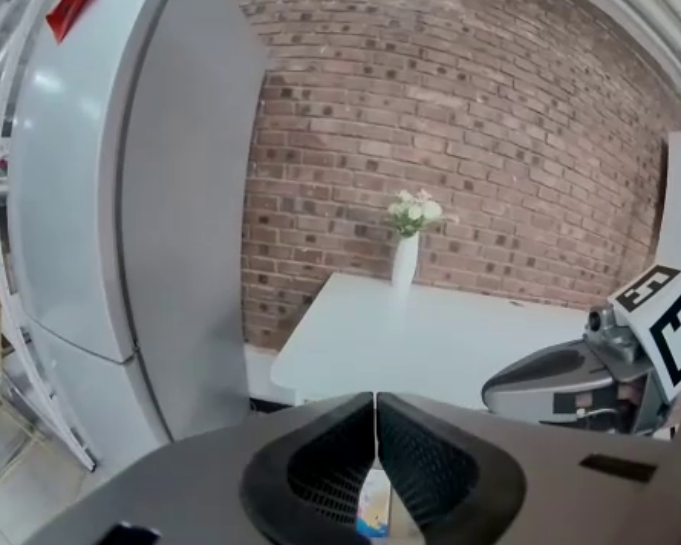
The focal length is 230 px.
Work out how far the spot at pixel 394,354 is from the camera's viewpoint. 42.2 cm
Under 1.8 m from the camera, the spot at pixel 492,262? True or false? true
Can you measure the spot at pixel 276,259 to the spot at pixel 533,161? 112.3 cm
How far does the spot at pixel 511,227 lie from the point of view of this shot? 77.8 cm
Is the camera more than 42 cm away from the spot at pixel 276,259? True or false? true
